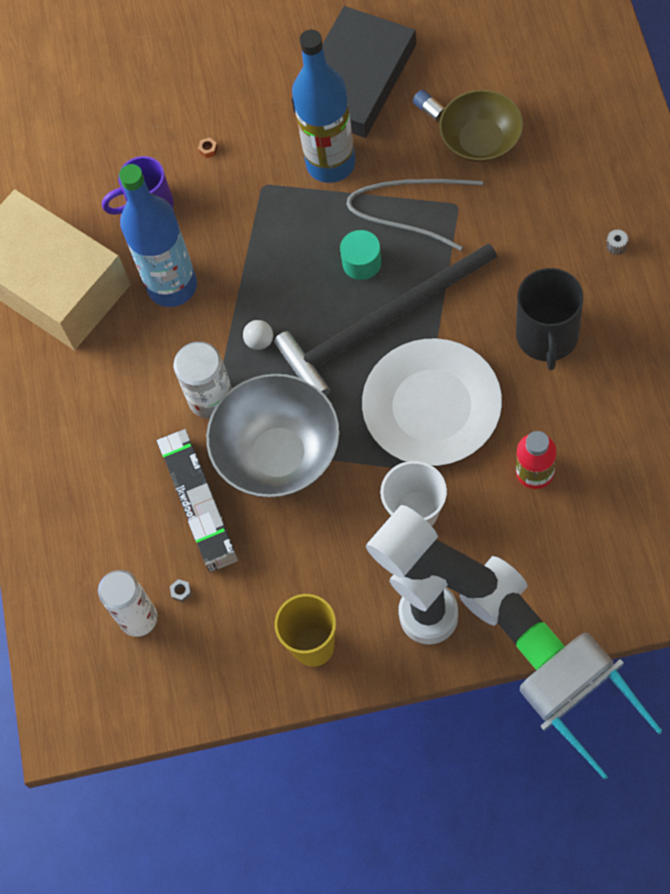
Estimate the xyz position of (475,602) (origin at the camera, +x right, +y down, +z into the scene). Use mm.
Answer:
(176, 196, 2001)

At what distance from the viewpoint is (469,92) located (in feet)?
7.90

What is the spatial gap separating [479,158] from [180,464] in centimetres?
64.1

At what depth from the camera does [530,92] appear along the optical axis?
8.014ft

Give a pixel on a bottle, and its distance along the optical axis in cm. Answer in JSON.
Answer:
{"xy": [155, 242], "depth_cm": 218.4}

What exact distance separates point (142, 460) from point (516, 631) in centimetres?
60.7

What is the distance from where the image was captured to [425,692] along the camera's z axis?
2094 mm

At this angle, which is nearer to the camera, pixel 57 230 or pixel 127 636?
pixel 127 636

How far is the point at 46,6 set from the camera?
259.0 cm

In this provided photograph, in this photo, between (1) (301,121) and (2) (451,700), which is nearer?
(1) (301,121)

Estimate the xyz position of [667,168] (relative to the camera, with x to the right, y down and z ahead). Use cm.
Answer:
(49.6, -41.5, 237.0)

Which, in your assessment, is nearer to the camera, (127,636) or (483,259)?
(127,636)

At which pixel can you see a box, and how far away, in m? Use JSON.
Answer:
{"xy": [197, 501], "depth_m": 2.185}

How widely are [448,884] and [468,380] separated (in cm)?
87.7

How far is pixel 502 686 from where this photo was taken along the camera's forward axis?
271.4 cm

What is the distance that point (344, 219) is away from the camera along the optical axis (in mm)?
2384

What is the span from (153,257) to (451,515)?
0.55 metres

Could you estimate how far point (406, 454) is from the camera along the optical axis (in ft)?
7.25

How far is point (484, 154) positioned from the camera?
240.3 centimetres
